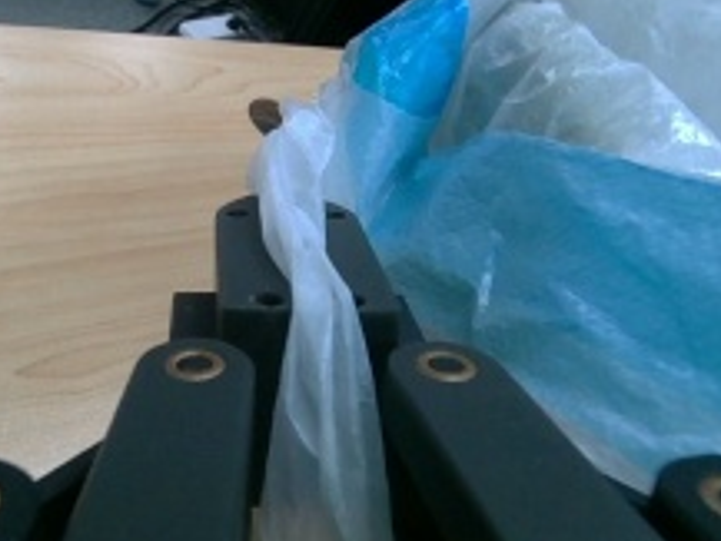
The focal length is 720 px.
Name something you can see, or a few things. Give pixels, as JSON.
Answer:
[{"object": "white film", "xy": [313, 380]}]

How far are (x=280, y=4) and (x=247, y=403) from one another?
1.92 m

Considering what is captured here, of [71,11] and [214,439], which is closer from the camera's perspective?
[214,439]

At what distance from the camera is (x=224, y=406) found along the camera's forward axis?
0.227ft

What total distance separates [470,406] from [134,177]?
0.31m

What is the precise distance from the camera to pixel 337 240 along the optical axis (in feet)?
0.36

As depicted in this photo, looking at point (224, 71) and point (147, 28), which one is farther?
point (147, 28)

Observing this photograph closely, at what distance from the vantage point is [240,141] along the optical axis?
42.1 cm

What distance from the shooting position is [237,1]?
6.284 feet

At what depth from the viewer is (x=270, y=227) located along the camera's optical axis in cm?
10.5

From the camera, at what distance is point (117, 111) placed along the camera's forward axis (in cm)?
37.6

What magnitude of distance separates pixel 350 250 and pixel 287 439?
3.3 centimetres

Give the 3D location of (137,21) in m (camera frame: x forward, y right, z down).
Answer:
(1.659, -0.531, -0.595)

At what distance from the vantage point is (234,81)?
1.520 feet

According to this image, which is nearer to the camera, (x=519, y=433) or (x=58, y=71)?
(x=519, y=433)

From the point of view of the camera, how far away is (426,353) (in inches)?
3.26

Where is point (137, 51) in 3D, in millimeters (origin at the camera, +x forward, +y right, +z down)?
(426, -136, -134)
